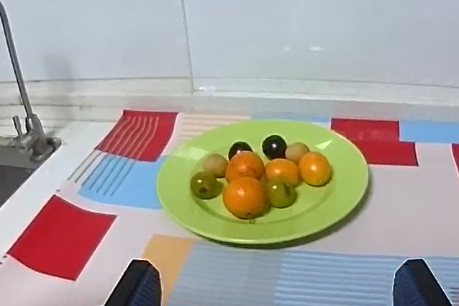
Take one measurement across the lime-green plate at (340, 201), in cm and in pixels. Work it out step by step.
Physical size ≈ 22.0 cm
Opposite edges: (155, 183), (370, 183)
Size in pixels = 370 − 155 = 215 px
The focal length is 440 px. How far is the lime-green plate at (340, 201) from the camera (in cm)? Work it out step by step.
Distance = focal length × physical size / size in pixels = 440 × 22.0 / 215 = 45.0 cm
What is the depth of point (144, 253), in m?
0.386
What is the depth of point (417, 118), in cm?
53.9
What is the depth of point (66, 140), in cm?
58.3
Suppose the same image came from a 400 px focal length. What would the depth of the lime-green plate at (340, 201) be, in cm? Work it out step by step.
Distance = focal length × physical size / size in pixels = 400 × 22.0 / 215 = 40.9 cm
